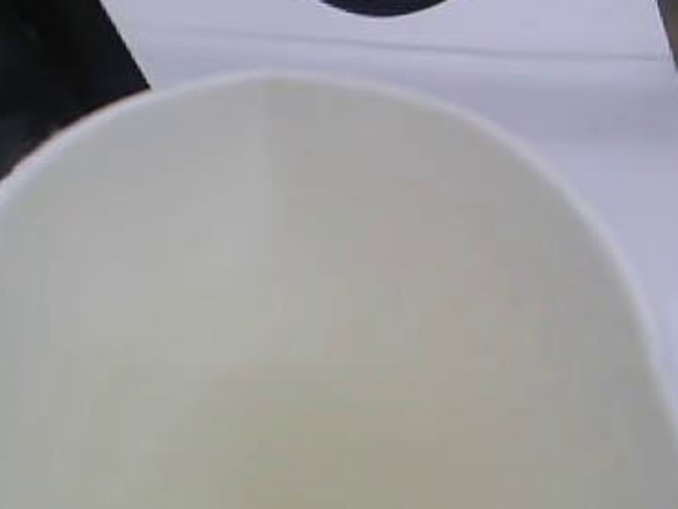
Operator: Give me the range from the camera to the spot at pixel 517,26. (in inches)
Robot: The camera is 16.6 inches from the spot at pixel 517,26.
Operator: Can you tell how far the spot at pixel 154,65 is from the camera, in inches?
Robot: It's about 15.4 inches away.
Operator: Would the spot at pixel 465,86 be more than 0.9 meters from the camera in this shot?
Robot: no
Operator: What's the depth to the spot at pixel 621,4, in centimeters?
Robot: It's 44.0 centimeters away.
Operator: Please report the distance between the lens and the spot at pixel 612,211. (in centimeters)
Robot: Looks like 32.1 centimeters.
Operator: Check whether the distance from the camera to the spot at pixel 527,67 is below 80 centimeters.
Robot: yes
